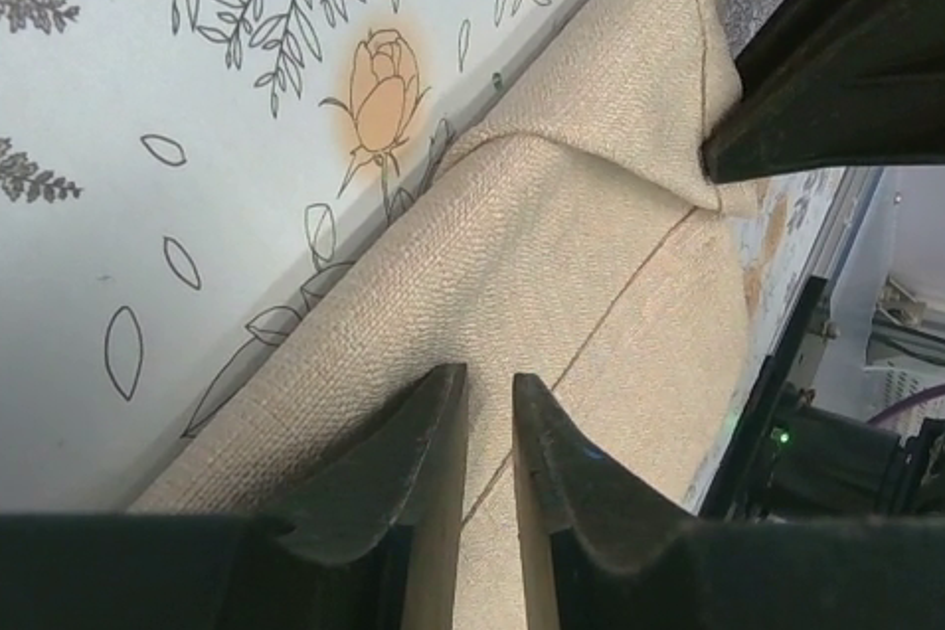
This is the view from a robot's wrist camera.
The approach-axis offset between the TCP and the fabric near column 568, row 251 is 1.3 in.
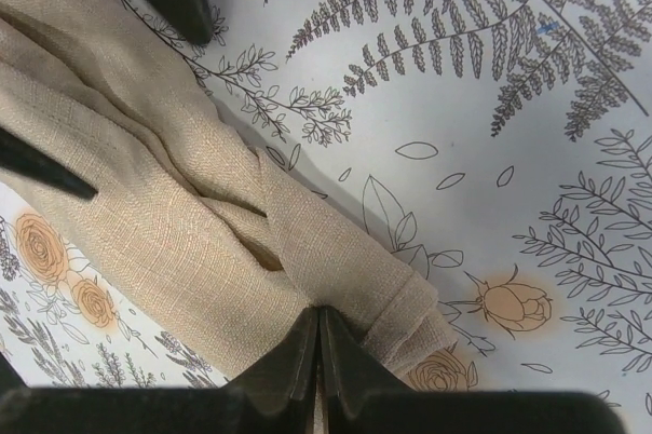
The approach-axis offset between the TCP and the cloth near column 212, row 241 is 0.6 in.
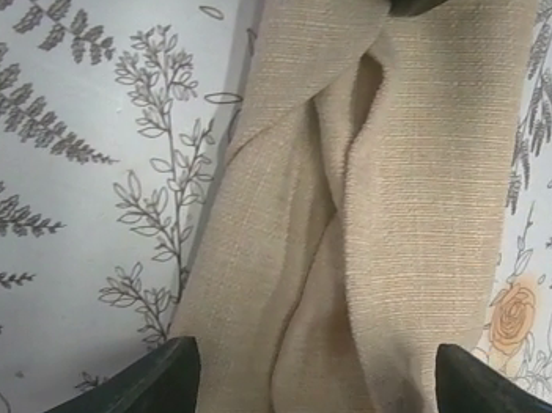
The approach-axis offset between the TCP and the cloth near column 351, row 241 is 0.8 in.
